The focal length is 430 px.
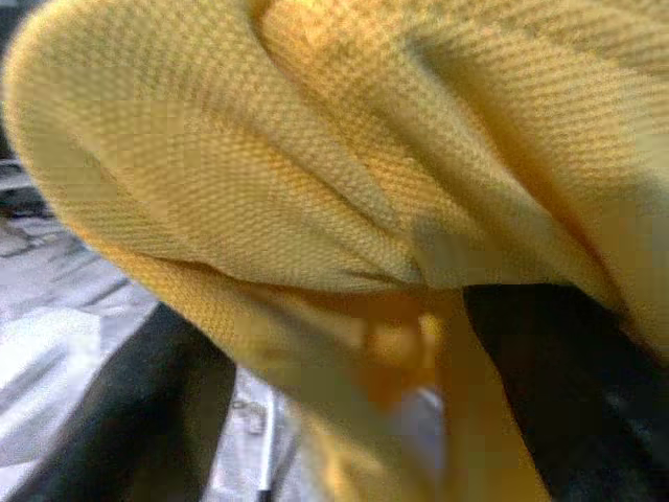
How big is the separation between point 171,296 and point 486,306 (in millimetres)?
54

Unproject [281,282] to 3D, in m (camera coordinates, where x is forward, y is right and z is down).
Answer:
(0.068, -0.009, 0.005)

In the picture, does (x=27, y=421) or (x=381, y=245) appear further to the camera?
(x=27, y=421)

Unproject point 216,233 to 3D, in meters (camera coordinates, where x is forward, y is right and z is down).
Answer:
(0.060, -0.017, -0.002)

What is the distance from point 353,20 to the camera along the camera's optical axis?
46mm

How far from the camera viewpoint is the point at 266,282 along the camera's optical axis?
0.068 meters

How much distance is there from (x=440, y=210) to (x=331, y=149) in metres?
0.018

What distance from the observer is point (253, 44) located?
4.8 cm

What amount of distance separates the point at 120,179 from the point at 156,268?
0.015 m

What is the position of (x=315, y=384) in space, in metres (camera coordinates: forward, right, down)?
(0.079, -0.004, 0.025)

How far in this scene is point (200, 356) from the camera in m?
0.061

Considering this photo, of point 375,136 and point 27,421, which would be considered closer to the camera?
point 375,136

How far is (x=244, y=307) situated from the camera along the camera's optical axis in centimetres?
6.7

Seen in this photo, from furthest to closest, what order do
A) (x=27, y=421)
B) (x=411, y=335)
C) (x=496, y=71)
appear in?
1. (x=27, y=421)
2. (x=411, y=335)
3. (x=496, y=71)

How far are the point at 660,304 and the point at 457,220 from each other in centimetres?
3.3

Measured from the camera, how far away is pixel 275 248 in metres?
0.062

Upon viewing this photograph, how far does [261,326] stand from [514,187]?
0.143 ft

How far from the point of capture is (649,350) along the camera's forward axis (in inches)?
2.53

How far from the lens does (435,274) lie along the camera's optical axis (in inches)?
2.57

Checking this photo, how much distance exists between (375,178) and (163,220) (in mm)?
30

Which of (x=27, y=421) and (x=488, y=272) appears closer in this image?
(x=488, y=272)

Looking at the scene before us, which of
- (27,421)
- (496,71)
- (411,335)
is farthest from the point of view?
(27,421)

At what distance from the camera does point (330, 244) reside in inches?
2.44
